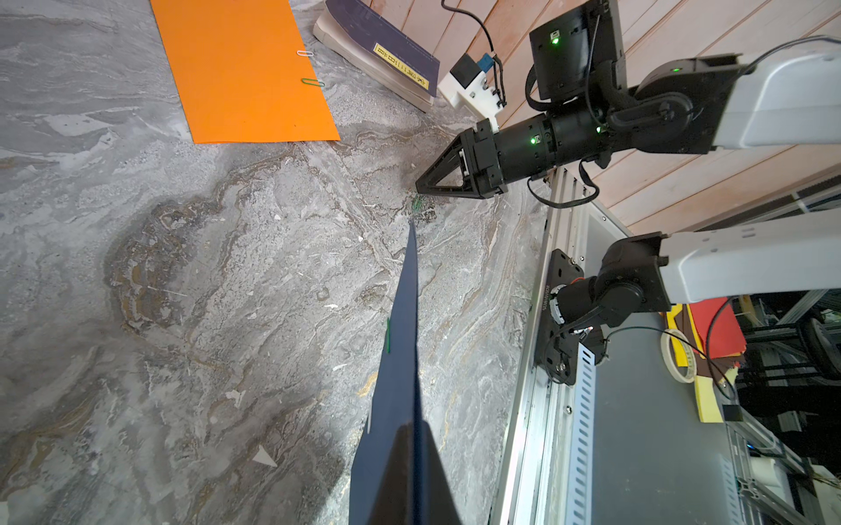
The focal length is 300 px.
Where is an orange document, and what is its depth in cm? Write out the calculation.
Location: (232, 44)
Endpoints: (178, 90), (297, 53)
Span in the image = √((297 - 178)² + (90 - 53)²) = 125 px
Real span ≈ 14.2 cm
Depth = focal length × real span / span in the image = 300 × 14.2 / 125 = 34.1 cm
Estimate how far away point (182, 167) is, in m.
0.264
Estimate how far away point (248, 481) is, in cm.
21.5
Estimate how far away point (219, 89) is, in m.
0.304
